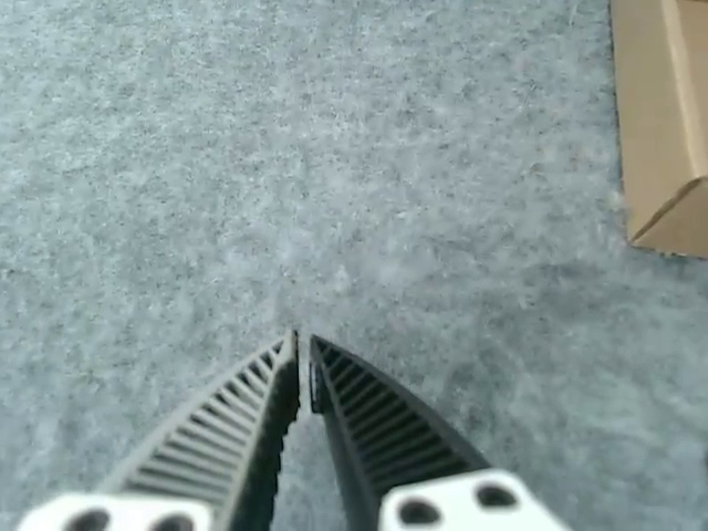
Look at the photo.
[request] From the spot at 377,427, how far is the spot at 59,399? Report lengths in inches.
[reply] 5.4 inches.
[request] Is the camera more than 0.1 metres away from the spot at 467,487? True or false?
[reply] False.
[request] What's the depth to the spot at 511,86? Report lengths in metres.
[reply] 0.217 metres.
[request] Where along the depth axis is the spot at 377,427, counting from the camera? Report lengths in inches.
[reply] 3.7 inches.
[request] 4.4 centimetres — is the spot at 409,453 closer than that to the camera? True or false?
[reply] False.
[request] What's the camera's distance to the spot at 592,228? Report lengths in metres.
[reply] 0.187 metres.
